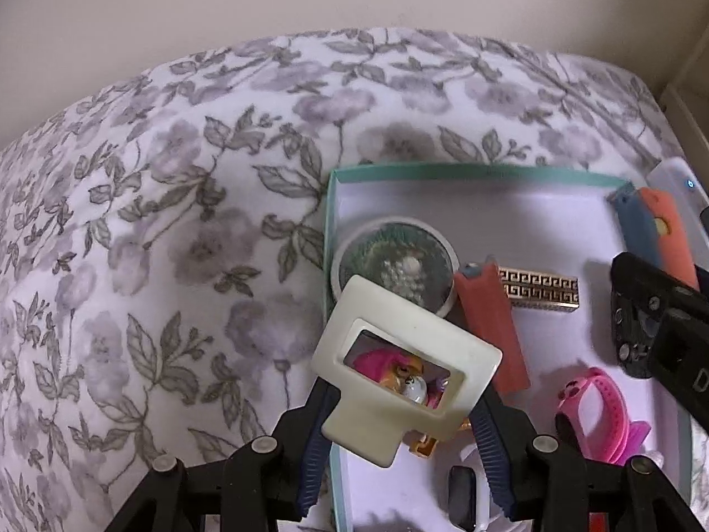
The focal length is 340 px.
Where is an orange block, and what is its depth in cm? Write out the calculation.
Pixel: (490, 322)
Endpoints: (473, 263), (509, 395)
Apparent span = √((509 − 473)² + (395 − 263)²) = 137 px
Real span ≈ 6.9 cm
Distance from the camera = focal length × real span / apparent span = 340 × 6.9 / 137 = 17.1 cm
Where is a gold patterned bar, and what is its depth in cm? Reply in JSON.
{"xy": [540, 289], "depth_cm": 19.7}
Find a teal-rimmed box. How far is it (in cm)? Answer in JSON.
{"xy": [329, 222], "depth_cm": 19.3}
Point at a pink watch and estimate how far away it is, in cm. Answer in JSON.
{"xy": [596, 411], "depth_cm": 18.7}
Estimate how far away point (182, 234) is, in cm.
22.0
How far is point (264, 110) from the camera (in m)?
0.260
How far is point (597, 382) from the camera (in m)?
0.187
